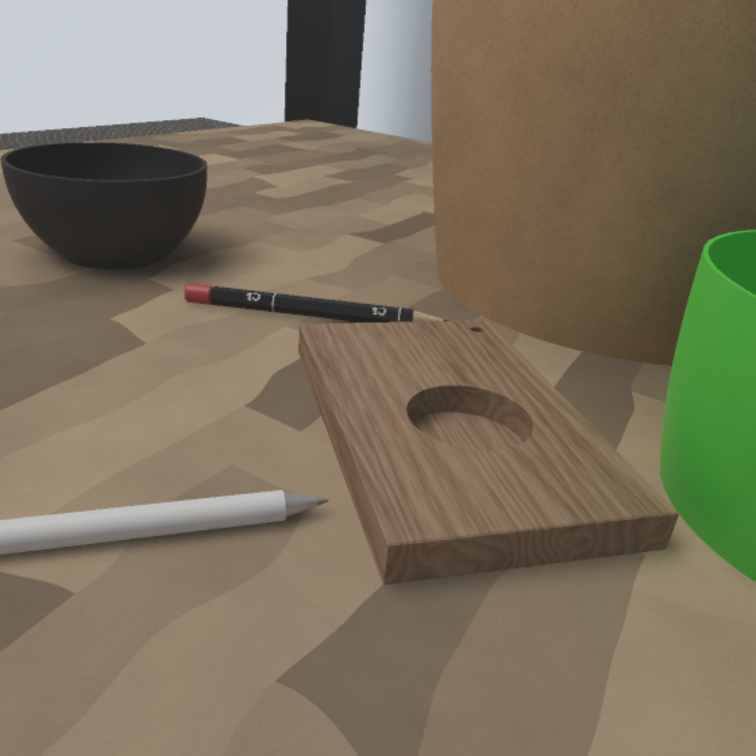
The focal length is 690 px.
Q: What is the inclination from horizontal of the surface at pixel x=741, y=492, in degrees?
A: 83°
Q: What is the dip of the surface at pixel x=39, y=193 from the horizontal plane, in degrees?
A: 84°
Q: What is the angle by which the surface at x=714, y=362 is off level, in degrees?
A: 87°
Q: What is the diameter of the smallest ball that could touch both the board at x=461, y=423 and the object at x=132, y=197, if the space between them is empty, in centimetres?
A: 12 centimetres
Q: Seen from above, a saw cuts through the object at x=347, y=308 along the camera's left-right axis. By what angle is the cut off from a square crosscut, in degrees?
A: 88°
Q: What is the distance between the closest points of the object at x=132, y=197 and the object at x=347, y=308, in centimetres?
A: 4 centimetres
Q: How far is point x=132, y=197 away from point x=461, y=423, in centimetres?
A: 21 centimetres
